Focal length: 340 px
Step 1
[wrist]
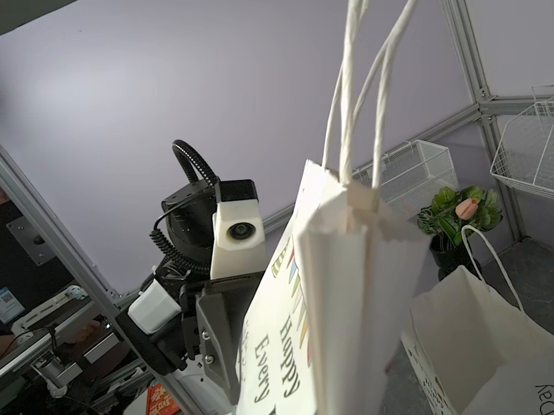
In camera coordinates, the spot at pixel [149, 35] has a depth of 763 mm.
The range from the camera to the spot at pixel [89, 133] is 805 mm.
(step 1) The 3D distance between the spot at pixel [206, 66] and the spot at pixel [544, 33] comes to 671 mm.
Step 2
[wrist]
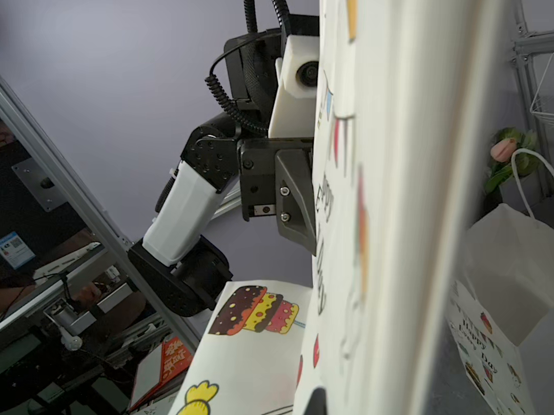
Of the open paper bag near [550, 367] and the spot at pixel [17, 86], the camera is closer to the open paper bag near [550, 367].
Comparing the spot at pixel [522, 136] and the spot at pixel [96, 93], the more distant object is the spot at pixel [96, 93].
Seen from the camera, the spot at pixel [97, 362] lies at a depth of 1354 mm.
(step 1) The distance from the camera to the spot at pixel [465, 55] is 774 mm.
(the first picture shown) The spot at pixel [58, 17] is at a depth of 751 mm.
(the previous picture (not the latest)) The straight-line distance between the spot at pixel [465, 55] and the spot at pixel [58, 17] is 866 mm.
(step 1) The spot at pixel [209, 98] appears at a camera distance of 797 mm.
